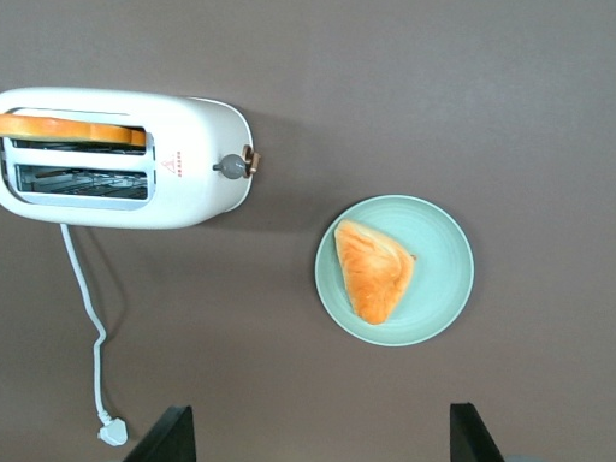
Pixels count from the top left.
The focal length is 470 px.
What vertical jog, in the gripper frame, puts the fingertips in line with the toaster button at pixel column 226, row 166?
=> 3.5 inches up
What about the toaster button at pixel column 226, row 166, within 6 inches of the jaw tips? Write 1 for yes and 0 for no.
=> 0
